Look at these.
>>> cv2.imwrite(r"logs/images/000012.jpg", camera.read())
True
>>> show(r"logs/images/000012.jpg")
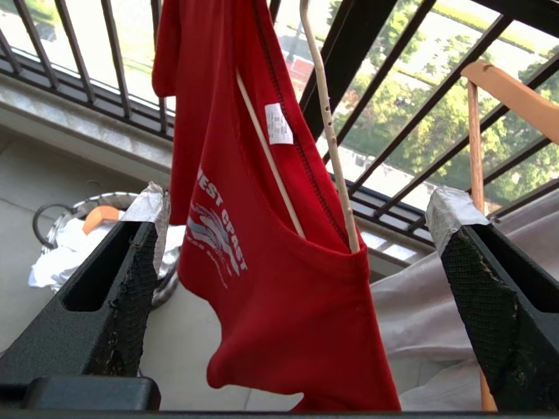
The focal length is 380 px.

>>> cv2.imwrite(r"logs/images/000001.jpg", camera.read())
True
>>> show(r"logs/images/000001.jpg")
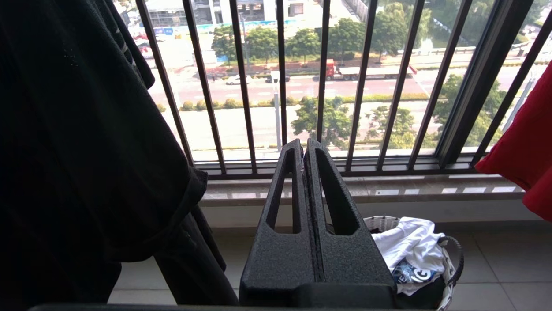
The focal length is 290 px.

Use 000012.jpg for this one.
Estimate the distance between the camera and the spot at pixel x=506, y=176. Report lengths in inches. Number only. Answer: 38.7
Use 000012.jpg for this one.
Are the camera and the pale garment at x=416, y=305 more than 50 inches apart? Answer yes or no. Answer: No
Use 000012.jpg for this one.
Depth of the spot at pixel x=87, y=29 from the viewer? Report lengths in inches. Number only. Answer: 40.6
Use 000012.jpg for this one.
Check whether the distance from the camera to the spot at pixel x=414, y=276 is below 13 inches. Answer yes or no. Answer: No
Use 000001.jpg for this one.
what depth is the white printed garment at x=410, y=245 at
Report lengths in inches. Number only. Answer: 35.9
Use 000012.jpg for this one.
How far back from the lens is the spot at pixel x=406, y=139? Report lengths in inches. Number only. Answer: 38.8
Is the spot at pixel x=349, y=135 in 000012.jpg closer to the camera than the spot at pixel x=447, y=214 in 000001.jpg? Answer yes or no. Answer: Yes
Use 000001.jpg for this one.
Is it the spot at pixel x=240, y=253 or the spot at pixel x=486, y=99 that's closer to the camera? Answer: spot at pixel x=486, y=99
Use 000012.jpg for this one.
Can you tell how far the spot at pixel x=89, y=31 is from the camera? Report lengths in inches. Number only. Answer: 40.9
